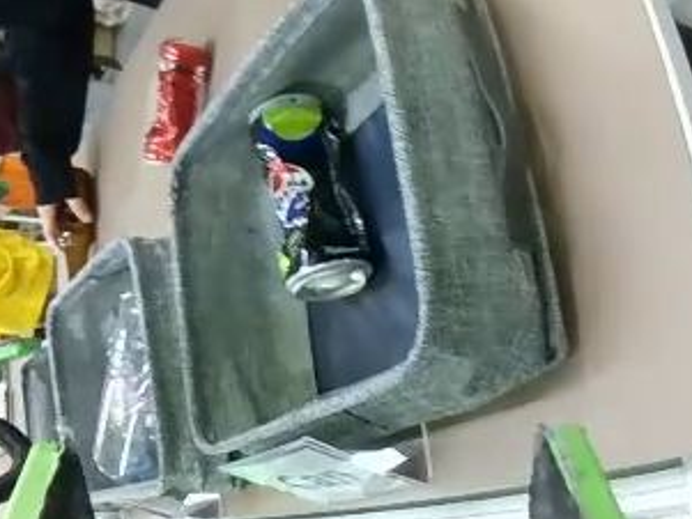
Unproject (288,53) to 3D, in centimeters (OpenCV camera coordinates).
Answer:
(-3.4, -12.3, 48.4)

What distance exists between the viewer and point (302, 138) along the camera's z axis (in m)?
0.525

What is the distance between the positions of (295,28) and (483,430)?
246mm

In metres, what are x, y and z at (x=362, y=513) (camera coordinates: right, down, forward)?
(0.018, 0.246, 0.780)

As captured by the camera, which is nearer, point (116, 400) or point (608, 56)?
point (608, 56)

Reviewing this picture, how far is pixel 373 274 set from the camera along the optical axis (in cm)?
51.6

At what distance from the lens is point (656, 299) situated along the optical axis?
13.29 inches

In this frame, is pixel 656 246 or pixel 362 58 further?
pixel 362 58

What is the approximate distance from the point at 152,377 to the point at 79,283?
0.673ft

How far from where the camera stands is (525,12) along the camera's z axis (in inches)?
16.29

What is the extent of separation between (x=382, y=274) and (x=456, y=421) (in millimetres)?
109

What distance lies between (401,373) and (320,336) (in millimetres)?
229

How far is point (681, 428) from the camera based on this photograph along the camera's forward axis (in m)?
0.320

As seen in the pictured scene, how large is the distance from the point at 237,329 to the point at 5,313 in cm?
240.1

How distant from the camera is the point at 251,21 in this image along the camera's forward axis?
2.334 ft

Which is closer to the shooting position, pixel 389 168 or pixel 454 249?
pixel 454 249

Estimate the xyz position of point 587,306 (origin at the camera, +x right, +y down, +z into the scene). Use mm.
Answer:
(111, 22, 372)

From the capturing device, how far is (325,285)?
51.2 cm

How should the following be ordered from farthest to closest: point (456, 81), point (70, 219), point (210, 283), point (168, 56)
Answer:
point (70, 219) > point (168, 56) > point (210, 283) > point (456, 81)

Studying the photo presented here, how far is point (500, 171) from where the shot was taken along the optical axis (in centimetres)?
38.1

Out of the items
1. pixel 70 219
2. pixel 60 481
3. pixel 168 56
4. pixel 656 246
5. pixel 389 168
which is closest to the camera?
pixel 60 481

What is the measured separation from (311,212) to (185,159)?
0.453 feet

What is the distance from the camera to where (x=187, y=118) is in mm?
790
